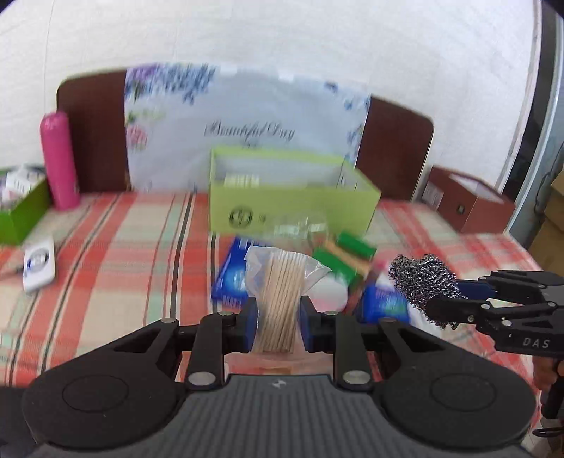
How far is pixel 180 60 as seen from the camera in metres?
0.373

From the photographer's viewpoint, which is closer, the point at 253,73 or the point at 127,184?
the point at 253,73

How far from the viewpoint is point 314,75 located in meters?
0.443

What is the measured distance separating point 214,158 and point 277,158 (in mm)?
125

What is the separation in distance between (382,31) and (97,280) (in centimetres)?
68.8

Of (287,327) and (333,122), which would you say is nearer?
(287,327)

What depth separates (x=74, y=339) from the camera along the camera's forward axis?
210mm

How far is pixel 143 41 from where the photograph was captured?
328mm

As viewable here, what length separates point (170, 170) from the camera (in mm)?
475

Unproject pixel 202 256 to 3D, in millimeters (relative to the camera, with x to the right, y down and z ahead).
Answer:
(-108, 26, 358)

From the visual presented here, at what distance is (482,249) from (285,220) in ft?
1.724

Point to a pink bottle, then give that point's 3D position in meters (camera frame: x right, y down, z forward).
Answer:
(59, 160), at (-0.403, -0.143, 0.339)

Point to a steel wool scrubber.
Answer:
(423,282)

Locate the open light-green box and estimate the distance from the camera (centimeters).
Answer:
[293, 208], 39.7 centimeters

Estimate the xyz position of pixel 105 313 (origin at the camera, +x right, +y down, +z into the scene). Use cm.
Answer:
(-20.3, 8.8, 25.0)

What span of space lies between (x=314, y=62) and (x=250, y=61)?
126 millimetres

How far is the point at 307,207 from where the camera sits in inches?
15.79

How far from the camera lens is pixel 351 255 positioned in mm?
368

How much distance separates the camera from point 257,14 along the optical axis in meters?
0.347

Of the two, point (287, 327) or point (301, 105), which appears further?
point (301, 105)
